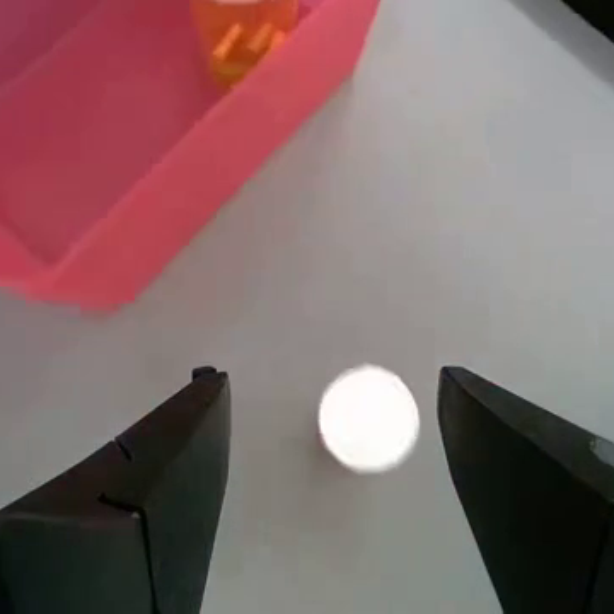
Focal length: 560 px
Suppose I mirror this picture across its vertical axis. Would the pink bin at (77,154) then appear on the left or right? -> Right.
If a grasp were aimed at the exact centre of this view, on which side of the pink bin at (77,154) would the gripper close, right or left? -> Right.
